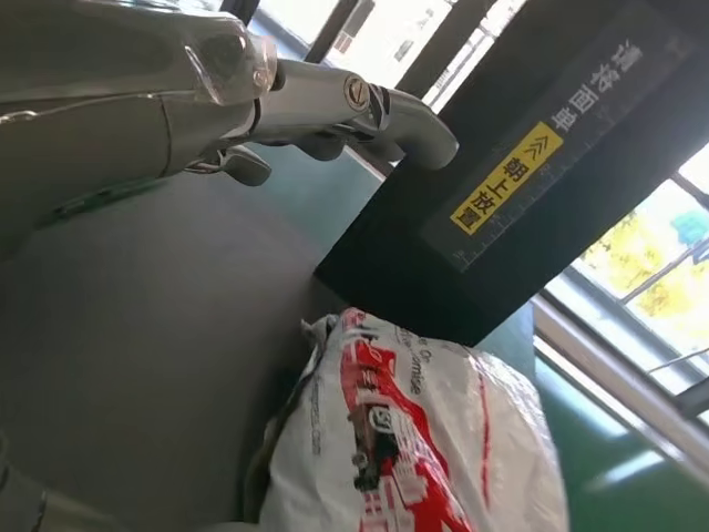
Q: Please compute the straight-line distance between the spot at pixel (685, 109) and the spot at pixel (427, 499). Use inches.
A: 10.9 inches
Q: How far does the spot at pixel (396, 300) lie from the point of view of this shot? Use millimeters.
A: 413 millimeters
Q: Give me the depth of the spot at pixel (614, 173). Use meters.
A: 0.325 meters
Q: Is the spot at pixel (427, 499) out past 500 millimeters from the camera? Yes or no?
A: No
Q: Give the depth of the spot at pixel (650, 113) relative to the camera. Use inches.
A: 12.1 inches
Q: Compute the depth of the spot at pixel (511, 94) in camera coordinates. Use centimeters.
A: 33.2 centimeters
